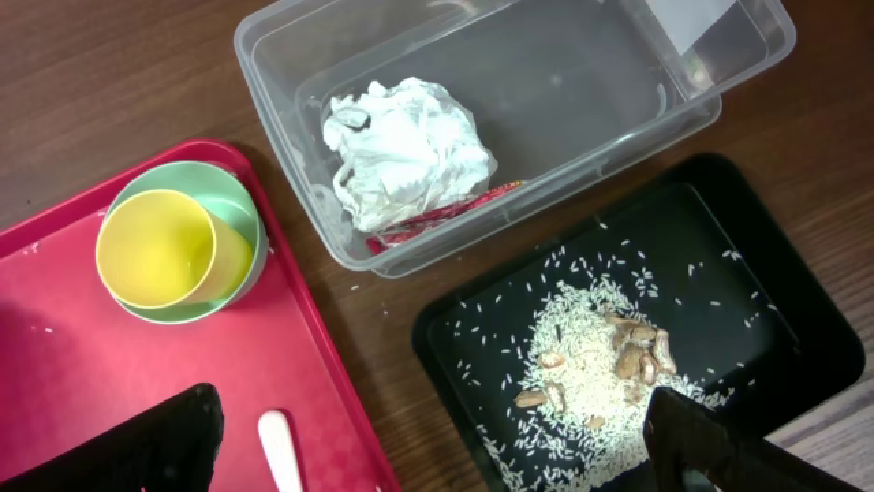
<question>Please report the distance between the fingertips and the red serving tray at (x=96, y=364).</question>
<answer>Around 37.4 cm</answer>
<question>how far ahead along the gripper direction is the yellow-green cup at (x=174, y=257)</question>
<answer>Around 21.9 cm</answer>
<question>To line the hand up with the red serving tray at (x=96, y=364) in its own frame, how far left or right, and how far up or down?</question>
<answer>Left 26.9 cm, down 16.0 cm</answer>
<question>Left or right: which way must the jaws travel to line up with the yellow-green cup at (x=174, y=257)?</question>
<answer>Left</answer>
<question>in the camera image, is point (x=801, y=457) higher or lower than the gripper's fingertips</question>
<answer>Lower</answer>
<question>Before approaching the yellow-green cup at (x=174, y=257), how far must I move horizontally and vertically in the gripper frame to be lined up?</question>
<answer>Left 19.2 cm, down 7.2 cm</answer>
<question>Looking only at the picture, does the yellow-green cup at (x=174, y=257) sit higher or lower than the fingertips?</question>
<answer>Higher</answer>
